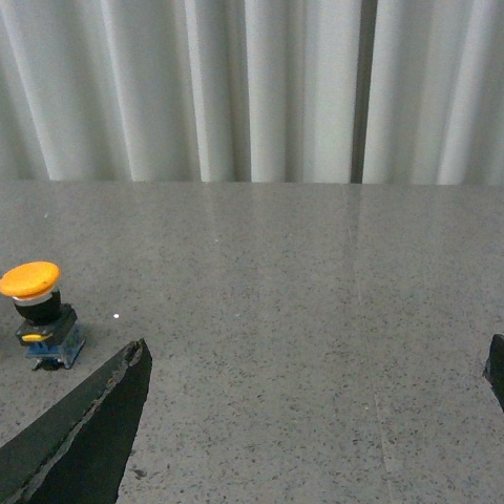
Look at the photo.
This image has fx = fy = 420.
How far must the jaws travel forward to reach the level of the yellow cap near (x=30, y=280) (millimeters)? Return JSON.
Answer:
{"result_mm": 158}
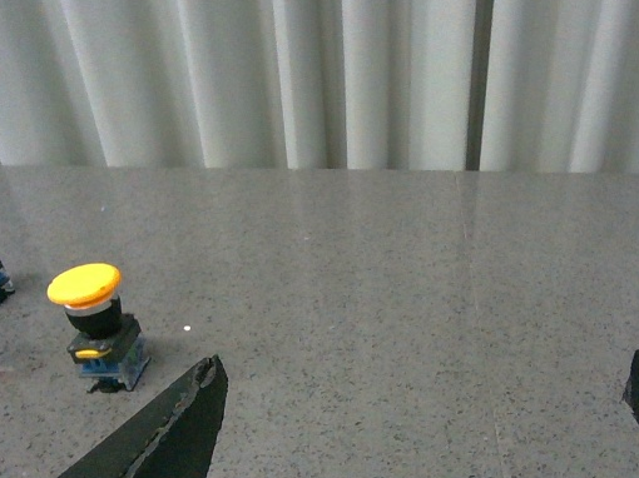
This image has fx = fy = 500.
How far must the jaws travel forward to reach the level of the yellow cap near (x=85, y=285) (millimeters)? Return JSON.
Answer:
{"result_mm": 160}
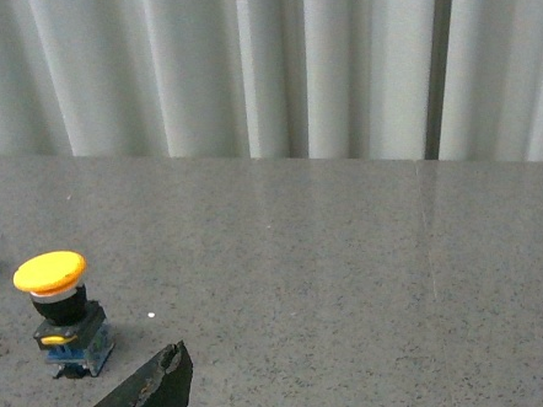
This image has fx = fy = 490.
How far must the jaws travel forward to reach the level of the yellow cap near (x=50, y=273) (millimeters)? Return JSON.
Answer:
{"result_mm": 159}
